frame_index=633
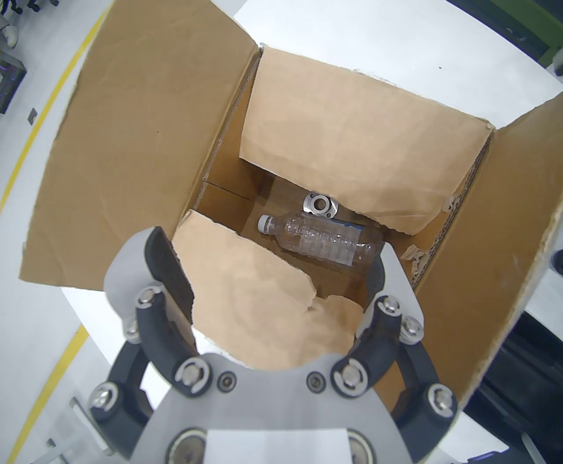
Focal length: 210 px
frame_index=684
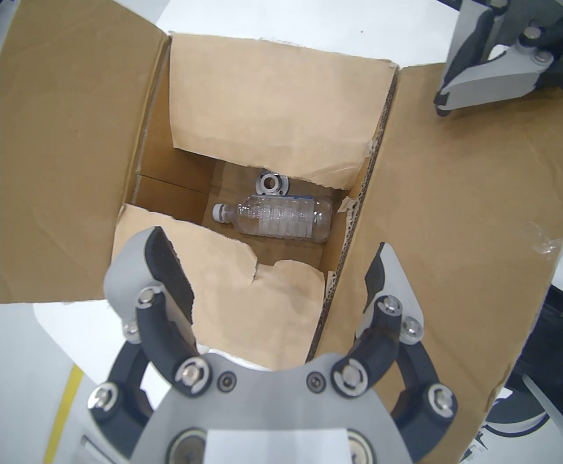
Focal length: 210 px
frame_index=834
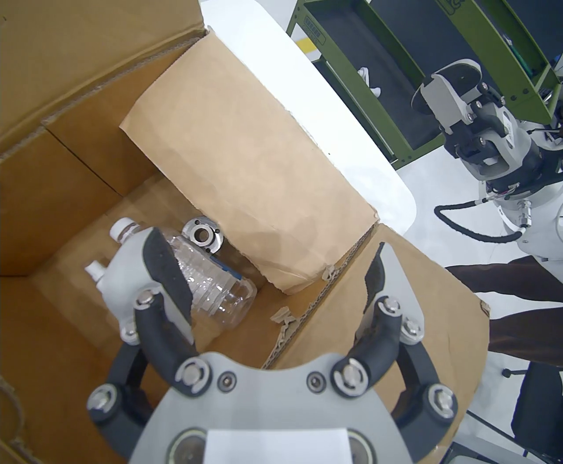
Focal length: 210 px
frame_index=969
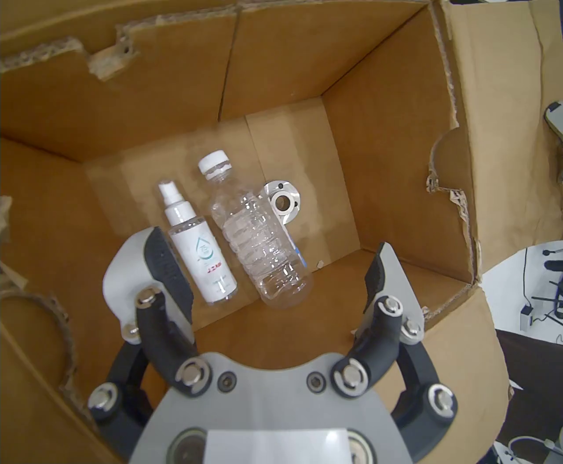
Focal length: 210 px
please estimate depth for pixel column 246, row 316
25.2 cm
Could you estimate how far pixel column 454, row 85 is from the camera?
14.2 cm
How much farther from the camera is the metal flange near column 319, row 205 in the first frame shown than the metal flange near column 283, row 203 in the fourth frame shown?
9.2 cm
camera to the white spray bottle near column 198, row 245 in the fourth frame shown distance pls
20.6 cm
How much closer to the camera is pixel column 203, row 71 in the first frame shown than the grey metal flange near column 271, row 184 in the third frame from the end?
15.7 cm
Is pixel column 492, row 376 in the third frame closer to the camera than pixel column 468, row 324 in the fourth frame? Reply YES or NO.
NO
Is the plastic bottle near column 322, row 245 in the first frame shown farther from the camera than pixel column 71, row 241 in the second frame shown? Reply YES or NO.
YES
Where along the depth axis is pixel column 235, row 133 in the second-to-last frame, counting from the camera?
17.8 cm
